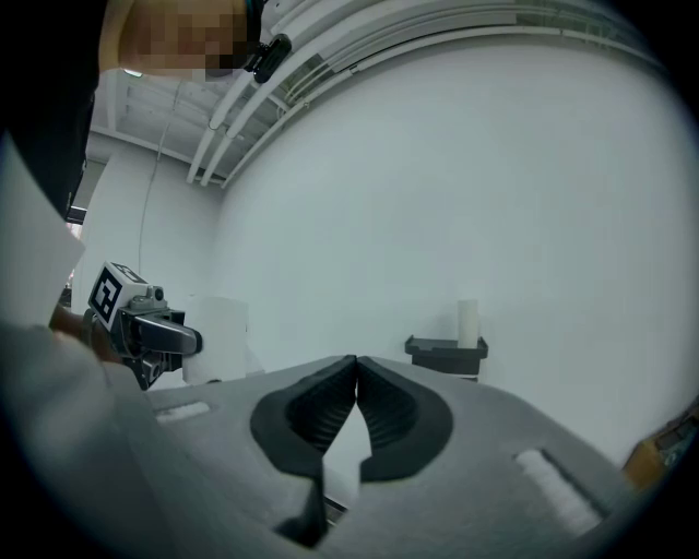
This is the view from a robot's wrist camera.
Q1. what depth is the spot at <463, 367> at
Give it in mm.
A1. about 316mm

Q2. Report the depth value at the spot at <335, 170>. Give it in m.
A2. about 0.632m

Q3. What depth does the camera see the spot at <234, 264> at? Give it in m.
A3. about 1.090m

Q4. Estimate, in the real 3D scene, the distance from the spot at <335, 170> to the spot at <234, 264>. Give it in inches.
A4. about 39.5in

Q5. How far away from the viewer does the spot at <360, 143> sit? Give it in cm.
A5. about 58.0cm

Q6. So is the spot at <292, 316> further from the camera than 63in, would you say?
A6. nope

